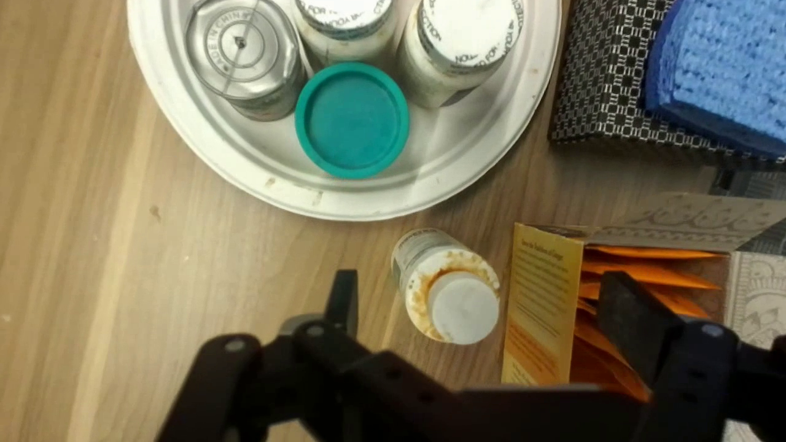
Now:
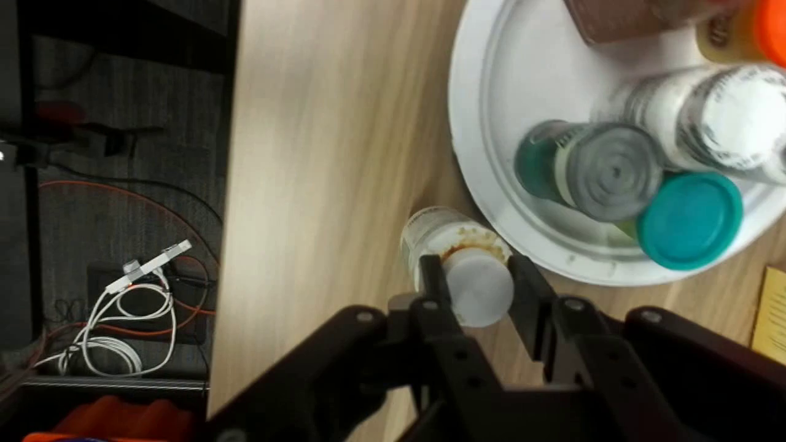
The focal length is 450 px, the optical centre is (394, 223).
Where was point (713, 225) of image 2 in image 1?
[385, 131]
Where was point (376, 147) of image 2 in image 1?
[69, 46]
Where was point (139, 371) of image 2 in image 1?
hidden
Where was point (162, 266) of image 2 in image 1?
hidden
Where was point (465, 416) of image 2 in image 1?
on the gripper
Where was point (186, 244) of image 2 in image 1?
hidden
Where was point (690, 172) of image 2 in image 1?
[335, 62]
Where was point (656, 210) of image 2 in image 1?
[311, 103]
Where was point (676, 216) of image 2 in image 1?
[339, 115]
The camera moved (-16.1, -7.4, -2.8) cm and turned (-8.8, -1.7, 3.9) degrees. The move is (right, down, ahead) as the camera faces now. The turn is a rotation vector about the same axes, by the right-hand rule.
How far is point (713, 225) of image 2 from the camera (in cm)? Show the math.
In image 1: (385, 131)
Lens distortion: small
Corrected for the turn = (385, 131) rotated by (8.8, 1.7, -3.9) degrees = (389, 57)
Disparity in x = 389 − 713 = -324 px
Pixels from centre = 389 − 394 = -5 px
Depth = (focal length × move right − pixels from centre × move ahead) / disparity = (450 × (-16.1) − (-5) × (-2.8)) / (-324) = (-7245 − 14) / (-324) = -7259 / (-324) = 22.4 cm
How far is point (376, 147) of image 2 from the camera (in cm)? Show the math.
In image 1: (69, 46)
Lens distortion: small
Corrected for the turn = (69, 46) rotated by (8.8, 1.7, -3.9) degrees = (52, -10)
Disparity in x = 52 − 376 = -324 px
Pixels from centre = 52 − 394 = -342 px
Depth = (focal length × move right − pixels from centre × move ahead) / disparity = (450 × (-16.1) − (-342) × (-2.8)) / (-324) = (-7245 − 957.6) / (-324) = -8202.6 / (-324) = 25.3 cm
